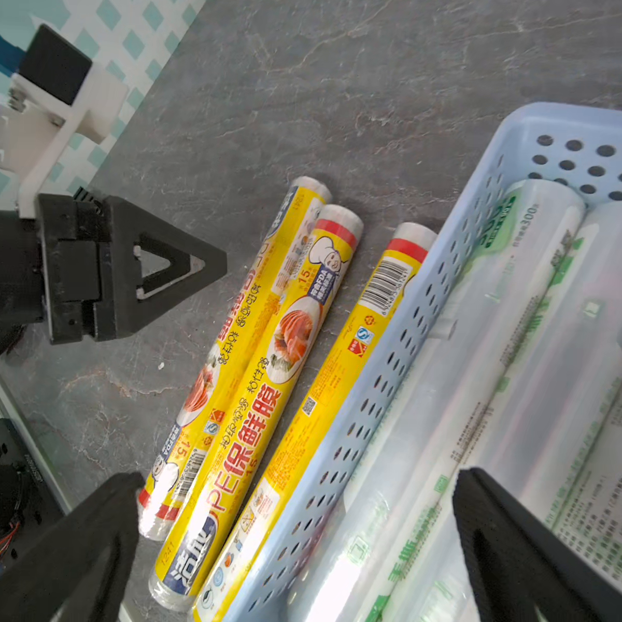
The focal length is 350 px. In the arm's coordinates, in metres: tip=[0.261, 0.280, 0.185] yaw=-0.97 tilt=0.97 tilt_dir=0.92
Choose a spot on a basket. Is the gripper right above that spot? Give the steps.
Basket: pixel (395, 378)
Going straight down, the gripper lands at: (387, 489)
Gap right in the image ~ 0.011 m
Gap up in the image ~ 0.060 m
Image right, in the arm's axes = (cos(yaw), sin(yaw)) = (cos(-0.97), sin(-0.97)) = (0.565, -0.825)
Image up, in the arm's axes = (-sin(yaw), cos(yaw)) = (0.825, 0.565)
Move = gap right * image right + gap up * image up = 0.011 * (0.565, -0.825) + 0.060 * (0.825, 0.565) = (0.056, 0.025) m
New position = tip + move = (0.261, 0.280) + (0.056, 0.025) = (0.317, 0.305) m
Distance to move = sqrt(0.056**2 + 0.025**2) = 0.061 m
Lined up (within 0.02 m)? 0.061 >= 0.02, so no
